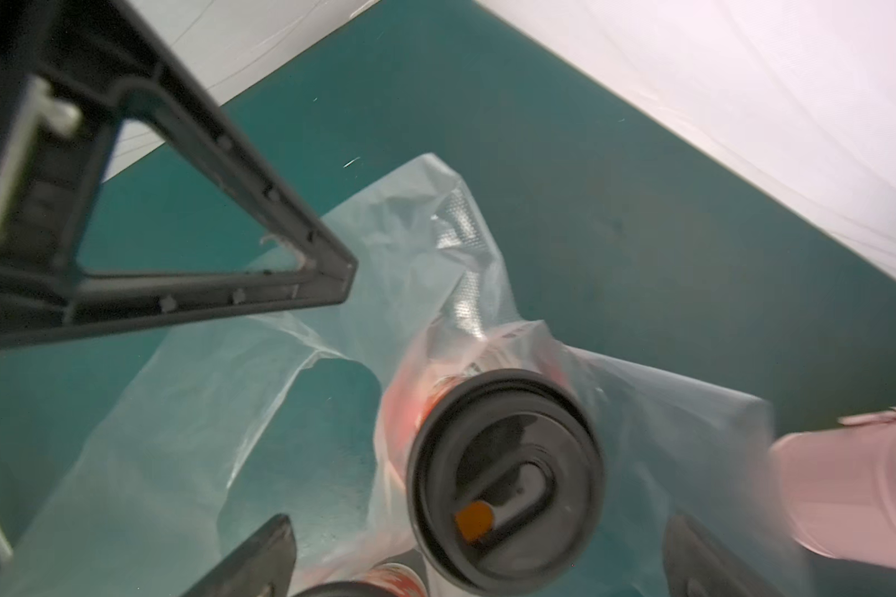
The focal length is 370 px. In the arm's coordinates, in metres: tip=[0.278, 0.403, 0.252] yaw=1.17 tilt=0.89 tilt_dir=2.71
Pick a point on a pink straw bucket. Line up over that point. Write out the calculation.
Pink straw bucket: at (840, 507)
Going straight down, the gripper lands at: (462, 515)
Error right in the picture ≈ 0.274 m
Error up in the picture ≈ 0.007 m
Picture right, in the arm's axes = (cos(yaw), sin(yaw)) = (cos(1.17), sin(1.17)) = (0.390, 0.921)
Picture up, in the arm's axes = (-sin(yaw), cos(yaw)) = (-0.921, 0.390)
Move = error right · picture right + error up · picture up = 0.274 · (0.390, 0.921) + 0.007 · (-0.921, 0.390) = (0.100, 0.255) m
Target = tip + move = (0.278, 0.403) + (0.100, 0.255) = (0.378, 0.658) m
Length of the move = √(0.100² + 0.255²) = 0.274 m
Lined up before moving (within 0.02 m)? 0.274 ≥ 0.02, so no
